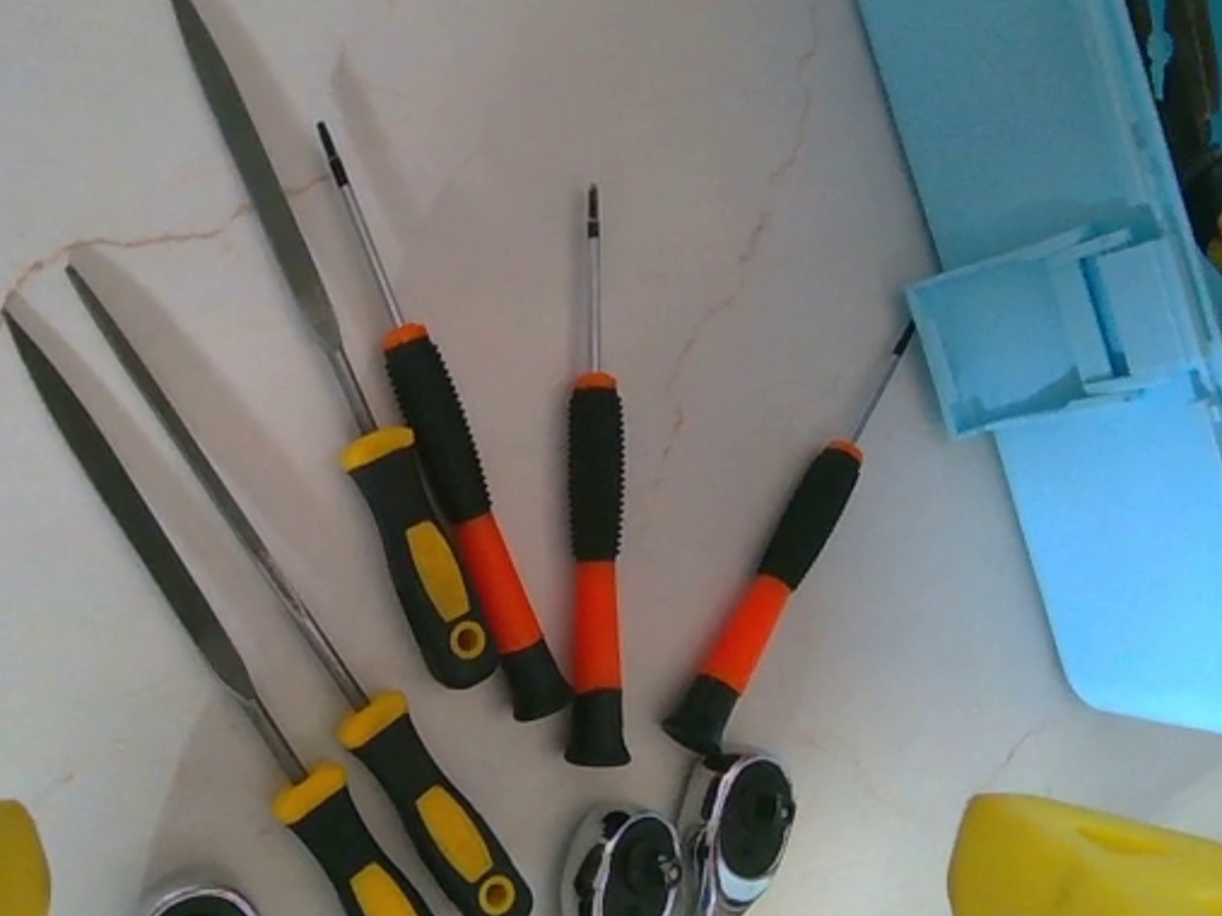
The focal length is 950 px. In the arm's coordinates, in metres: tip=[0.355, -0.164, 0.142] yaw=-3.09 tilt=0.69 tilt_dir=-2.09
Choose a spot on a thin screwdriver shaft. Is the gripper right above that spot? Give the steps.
Thin screwdriver shaft: at (119, 341)
Spot straight below the gripper: (269, 719)
Gap right in the image ≈ -0.033 m
Gap up in the image ≈ 0.080 m
Image right, in the arm's axes = (cos(yaw), sin(yaw)) = (cos(-3.09), sin(-3.09)) = (-0.999, -0.052)
Image up, in the arm's axes = (-sin(yaw), cos(yaw)) = (0.052, -0.999)
Move = gap right × image right + gap up × image up = -0.033 × (-0.999, -0.052) + 0.080 × (0.052, -0.999) = (0.037, -0.078) m
Target = tip + move = (0.355, -0.164) + (0.037, -0.078) = (0.392, -0.242) m
Distance to move = √(0.037² + (-0.078)²) = 0.086 m
Lined up (within 0.02 m)? 0.086 ≥ 0.02, so no
